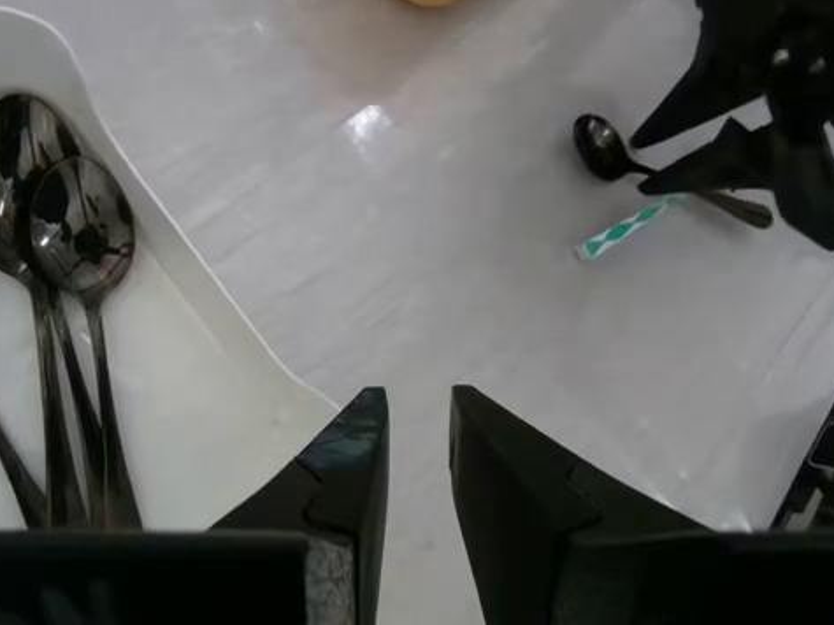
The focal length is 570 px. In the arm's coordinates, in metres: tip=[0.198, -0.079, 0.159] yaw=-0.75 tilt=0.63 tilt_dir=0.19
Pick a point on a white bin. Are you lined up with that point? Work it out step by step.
White bin: pixel (230, 373)
Going straight down, the gripper lands at: (238, 405)
Offset right in the image ≈ -0.004 m
Offset up in the image ≈ 0.016 m
Image right, in the arm's axes = (cos(yaw), sin(yaw)) = (cos(-0.75), sin(-0.75)) = (0.732, -0.682)
Image up, in the arm's axes = (-sin(yaw), cos(yaw)) = (0.682, 0.732)
Move = offset right × image right + offset up × image up = -0.004 × (0.732, -0.682) + 0.016 × (0.682, 0.732) = (0.008, 0.014) m
Goal = tip + move = (0.198, -0.079) + (0.008, 0.014) = (0.206, -0.065) m
Length of the move = √(0.008² + 0.014²) = 0.016 m
Lined up (within 0.02 m)? 0.016 < 0.02, so yes
